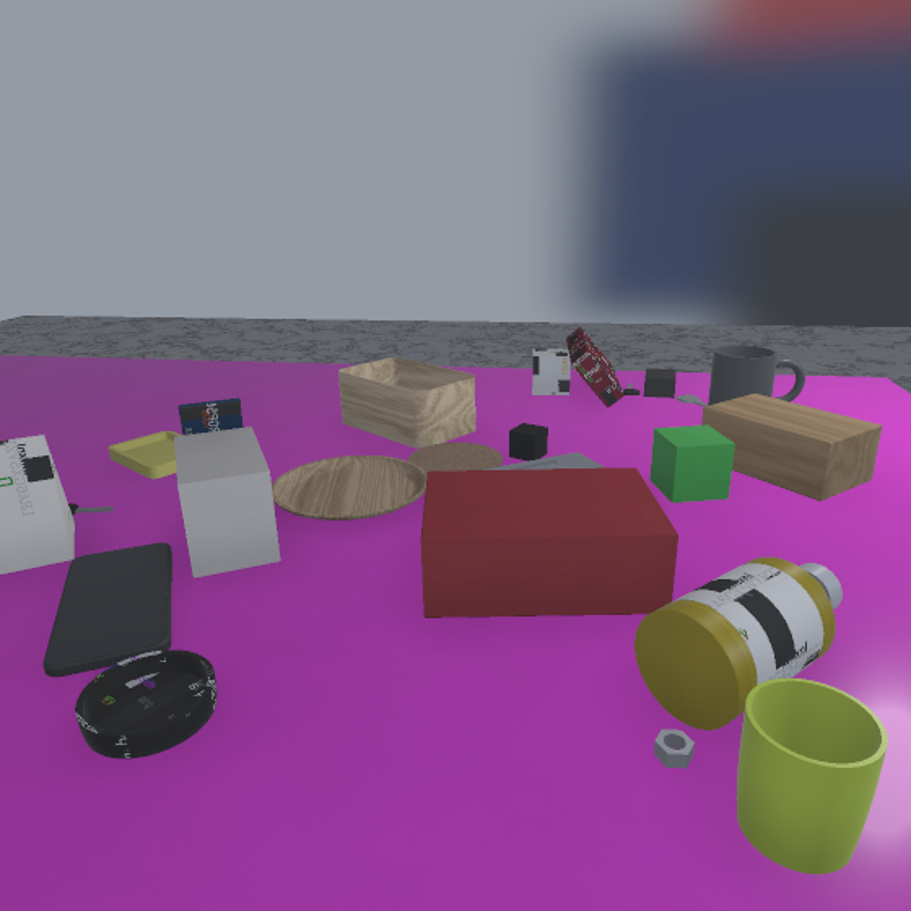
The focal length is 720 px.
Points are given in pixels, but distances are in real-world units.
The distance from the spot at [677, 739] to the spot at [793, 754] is 8.4 centimetres.
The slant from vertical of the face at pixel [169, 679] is 88°.
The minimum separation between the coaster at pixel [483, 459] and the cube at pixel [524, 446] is 0.8 centimetres.
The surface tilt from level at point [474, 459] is 0°.
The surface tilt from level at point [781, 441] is 90°.
